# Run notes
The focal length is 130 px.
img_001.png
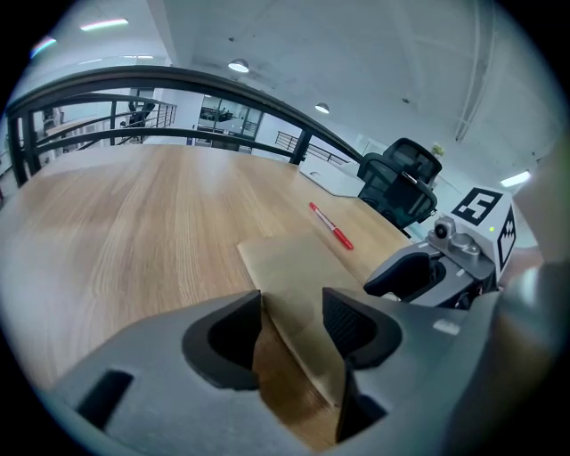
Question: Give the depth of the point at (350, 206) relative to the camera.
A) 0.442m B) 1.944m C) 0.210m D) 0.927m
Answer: A

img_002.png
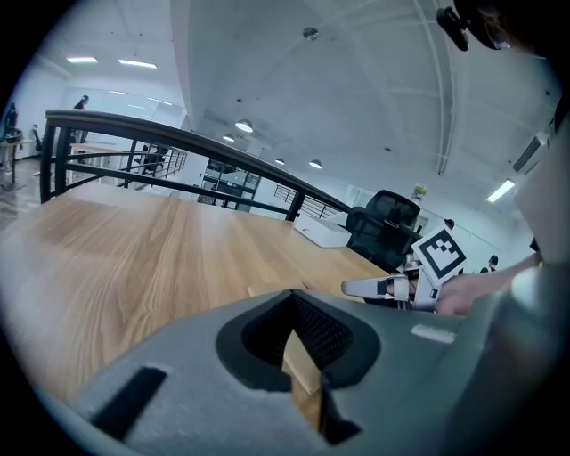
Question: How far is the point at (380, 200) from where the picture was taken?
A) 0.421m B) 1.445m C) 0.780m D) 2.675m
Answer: C

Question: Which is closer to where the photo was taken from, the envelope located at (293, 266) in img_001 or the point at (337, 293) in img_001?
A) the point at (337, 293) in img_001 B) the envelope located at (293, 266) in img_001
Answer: A

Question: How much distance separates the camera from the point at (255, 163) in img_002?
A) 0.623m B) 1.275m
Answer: A

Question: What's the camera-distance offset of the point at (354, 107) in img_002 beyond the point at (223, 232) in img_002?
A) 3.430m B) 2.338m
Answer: B

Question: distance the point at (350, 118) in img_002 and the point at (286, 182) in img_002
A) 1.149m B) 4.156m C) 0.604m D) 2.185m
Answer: B

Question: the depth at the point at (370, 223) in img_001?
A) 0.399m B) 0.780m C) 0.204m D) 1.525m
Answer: A

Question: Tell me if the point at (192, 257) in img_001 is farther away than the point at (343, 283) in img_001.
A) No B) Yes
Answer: A

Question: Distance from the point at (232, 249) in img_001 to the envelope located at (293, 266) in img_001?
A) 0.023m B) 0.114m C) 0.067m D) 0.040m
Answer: C

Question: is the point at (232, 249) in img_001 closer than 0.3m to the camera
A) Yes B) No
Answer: A

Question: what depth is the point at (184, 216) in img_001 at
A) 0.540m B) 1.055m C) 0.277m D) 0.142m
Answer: D

